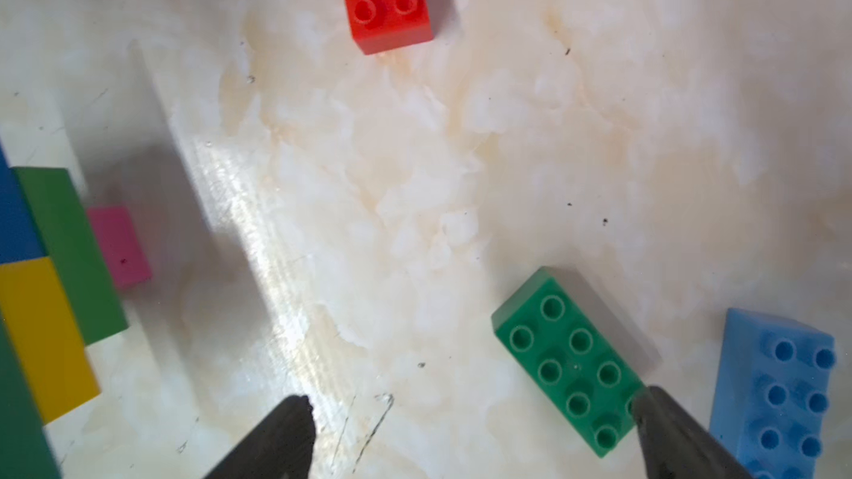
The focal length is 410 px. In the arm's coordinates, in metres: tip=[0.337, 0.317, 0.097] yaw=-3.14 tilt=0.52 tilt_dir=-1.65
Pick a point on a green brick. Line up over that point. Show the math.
Green brick: at (543, 328)
Going straight down, the gripper lands at: (471, 323)
Gap right in the picture ≈ 0.028 m
Gap up in the picture ≈ 0.003 m
Picture right, in the arm's axes = (cos(yaw), sin(yaw)) = (cos(-3.14), sin(-3.14)) = (-1.000, -0.002)
Picture up, in the arm's axes = (-sin(yaw), cos(yaw)) = (0.002, -1.000)
Move = gap right * picture right + gap up * picture up = 0.028 * (-1.000, -0.002) + 0.003 * (0.002, -1.000) = (-0.028, -0.003) m
Goal = tip + move = (0.337, 0.317) + (-0.028, -0.003) = (0.309, 0.314) m
Distance to move = sqrt((-0.028)^2 + (-0.003)^2) = 0.028 m
Lined up to begin with (within 0.02 m)? 0.028 >= 0.02, so no
